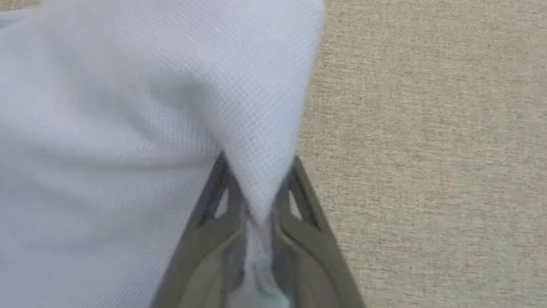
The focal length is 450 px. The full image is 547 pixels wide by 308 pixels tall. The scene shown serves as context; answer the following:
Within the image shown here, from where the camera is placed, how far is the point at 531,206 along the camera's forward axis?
0.22 meters

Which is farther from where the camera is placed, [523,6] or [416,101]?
[523,6]

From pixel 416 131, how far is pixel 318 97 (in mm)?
50

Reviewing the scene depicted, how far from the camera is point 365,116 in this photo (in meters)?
0.22

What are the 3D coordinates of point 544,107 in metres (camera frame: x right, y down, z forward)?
(0.139, -0.024, 0.239)

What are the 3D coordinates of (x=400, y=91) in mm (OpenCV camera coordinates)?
(63, -31, 230)

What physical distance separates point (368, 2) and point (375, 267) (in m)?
0.14

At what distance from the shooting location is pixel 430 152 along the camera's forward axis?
222 millimetres

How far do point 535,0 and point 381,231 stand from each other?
0.17 metres

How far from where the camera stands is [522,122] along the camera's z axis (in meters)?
0.23

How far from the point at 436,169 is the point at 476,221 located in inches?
1.12

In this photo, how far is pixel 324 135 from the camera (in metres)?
0.22

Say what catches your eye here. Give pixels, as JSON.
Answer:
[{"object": "garment", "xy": [67, 94]}]

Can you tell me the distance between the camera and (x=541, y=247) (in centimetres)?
21.7

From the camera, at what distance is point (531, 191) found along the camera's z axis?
8.82 inches

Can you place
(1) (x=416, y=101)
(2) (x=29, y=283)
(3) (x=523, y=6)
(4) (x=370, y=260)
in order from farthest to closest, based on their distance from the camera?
(3) (x=523, y=6)
(1) (x=416, y=101)
(4) (x=370, y=260)
(2) (x=29, y=283)

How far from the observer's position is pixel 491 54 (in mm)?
244

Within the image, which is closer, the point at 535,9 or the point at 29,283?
the point at 29,283
